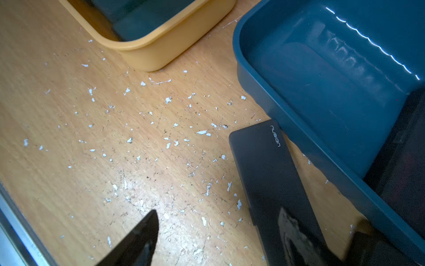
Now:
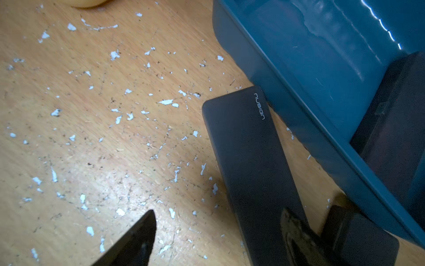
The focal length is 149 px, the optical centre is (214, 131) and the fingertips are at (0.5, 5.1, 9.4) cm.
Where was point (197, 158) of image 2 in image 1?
[225, 177]
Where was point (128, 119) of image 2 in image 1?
[174, 145]
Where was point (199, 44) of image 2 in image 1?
[227, 88]
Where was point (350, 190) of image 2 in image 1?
[372, 217]
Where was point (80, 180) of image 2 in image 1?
[141, 189]
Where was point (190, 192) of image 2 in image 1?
[219, 205]
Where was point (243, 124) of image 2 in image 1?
[262, 150]
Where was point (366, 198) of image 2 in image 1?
[387, 224]
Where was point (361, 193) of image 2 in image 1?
[380, 219]
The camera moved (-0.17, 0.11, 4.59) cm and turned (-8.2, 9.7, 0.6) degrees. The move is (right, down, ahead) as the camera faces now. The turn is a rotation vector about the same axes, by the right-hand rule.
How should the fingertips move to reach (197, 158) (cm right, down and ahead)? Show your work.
Match in image 1: (225, 177)
Lens distortion: small
With the camera's turn undone = (225, 177) rotated by (8.2, -9.7, -0.6) degrees = (200, 155)
Disparity in x = 200 - 197 = 3 px, too small to triangulate
Depth by eye: about 16.5 cm
Right of the camera: about -1.8 cm
Down from the camera: about 2.8 cm
Offset = (right, down, depth) - fingertips = (-1.8, 2.8, 16.5) - (0.5, 5.1, 9.4) = (-2.3, -2.3, 7.1) cm
Would the fingertips close on that exact spot? no
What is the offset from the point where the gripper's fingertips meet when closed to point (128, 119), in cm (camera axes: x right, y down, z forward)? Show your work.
Match in image 1: (174, 145)
Lens distortion: small
With the camera's turn undone = (174, 145) rotated by (8.2, -9.7, -0.6) degrees = (146, 124)
Disparity in x = 146 - 128 = 18 px
Pixels from centre = 146 - 214 = -68 px
Depth = (focal length * move right - pixels from centre * move ahead) / disparity = (149 * (-0.17) - (-68) * 4.59) / 18 = (-25.33 - (-312.12)) / 18 = 286.79 / 18 = 15.9 cm
Right of the camera = (x - centre x) * depth / focal length = (128 - 214) * 15.9 / 149 = -9.2 cm
Down from the camera = (y - centre y) * depth / focal length = (119 - 131) * 15.9 / 149 = -1.3 cm
Offset = (right, down, depth) - fingertips = (-9.2, -1.3, 15.9) - (0.5, 5.1, 9.4) = (-9.7, -6.4, 6.5) cm
Would the fingertips close on that exact spot? no
